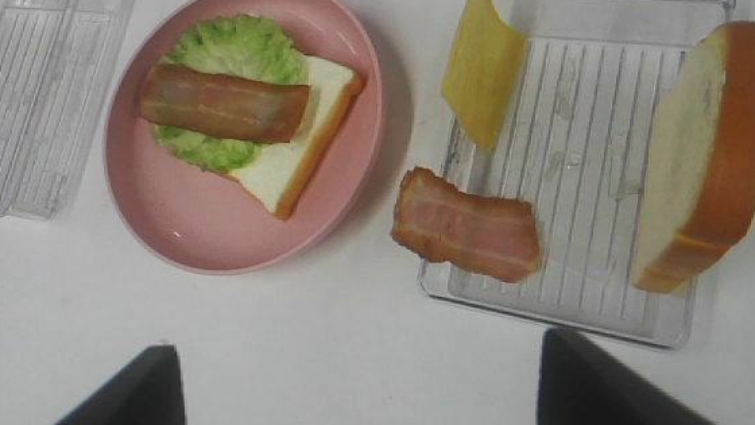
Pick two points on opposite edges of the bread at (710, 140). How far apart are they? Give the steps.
True size: about 11.0 cm
Opposite edges: (691, 277), (728, 24)
Size in the image = sqrt((728 - 691)^2 + (277 - 24)^2) = 256 px
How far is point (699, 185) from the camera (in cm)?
26.2
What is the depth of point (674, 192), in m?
0.290
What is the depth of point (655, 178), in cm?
34.1
